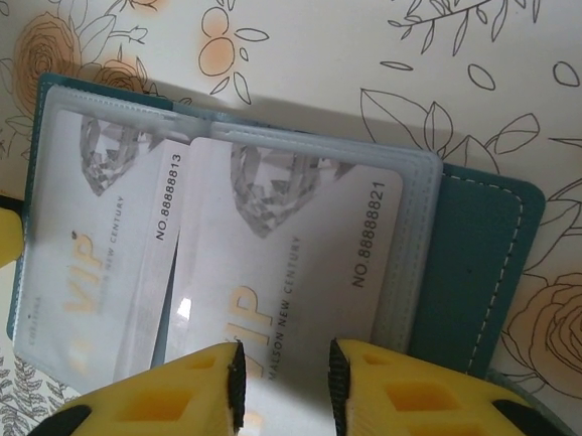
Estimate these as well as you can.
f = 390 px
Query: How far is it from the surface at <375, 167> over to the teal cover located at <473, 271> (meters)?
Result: 0.031 m
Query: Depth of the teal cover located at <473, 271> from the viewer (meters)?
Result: 0.086 m
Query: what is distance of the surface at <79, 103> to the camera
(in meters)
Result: 0.120 m
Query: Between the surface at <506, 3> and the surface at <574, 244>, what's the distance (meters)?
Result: 0.053 m
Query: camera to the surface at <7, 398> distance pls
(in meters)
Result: 0.170 m
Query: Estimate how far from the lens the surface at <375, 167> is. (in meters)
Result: 0.087 m
